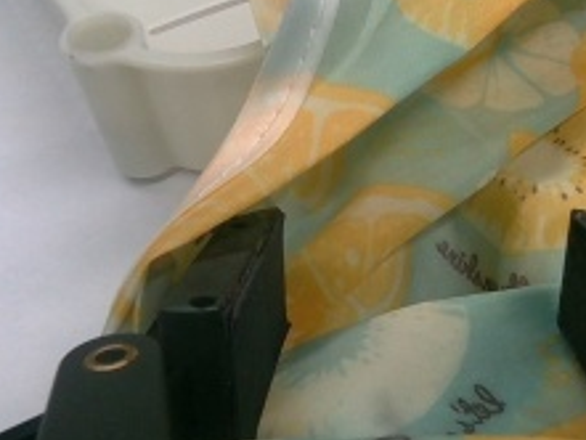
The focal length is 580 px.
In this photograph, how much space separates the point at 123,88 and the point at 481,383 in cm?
9.1

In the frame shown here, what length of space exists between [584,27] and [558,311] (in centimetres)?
6.0

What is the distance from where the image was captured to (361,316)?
11.0cm

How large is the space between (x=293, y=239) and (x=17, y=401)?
2.48 inches

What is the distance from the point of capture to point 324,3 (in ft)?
0.29

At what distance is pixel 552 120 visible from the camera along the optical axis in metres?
0.11

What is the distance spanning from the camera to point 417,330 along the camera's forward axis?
0.298ft

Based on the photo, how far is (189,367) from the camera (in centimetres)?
6.6

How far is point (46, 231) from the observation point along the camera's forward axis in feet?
0.47

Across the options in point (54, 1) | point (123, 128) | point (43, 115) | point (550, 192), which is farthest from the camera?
point (54, 1)

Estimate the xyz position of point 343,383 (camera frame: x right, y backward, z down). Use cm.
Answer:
(0.8, -8.4, 2.4)

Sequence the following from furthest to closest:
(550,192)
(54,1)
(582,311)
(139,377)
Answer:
1. (54,1)
2. (550,192)
3. (582,311)
4. (139,377)

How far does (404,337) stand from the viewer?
9.2 centimetres

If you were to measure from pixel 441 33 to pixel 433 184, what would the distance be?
0.03 m

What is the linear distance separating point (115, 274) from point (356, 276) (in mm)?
57

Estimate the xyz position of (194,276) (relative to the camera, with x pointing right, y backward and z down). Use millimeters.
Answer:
(-11, -71, 7)

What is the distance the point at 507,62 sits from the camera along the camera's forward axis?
0.351 ft

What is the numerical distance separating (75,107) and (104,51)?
0.168 feet

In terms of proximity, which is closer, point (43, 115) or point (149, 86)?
point (149, 86)

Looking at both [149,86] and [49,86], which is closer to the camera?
[149,86]

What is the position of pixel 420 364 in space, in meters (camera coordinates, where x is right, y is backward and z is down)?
(0.021, -0.093, 0.024)

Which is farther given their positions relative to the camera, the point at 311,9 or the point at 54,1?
the point at 54,1

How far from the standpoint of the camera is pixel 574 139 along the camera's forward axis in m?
0.12
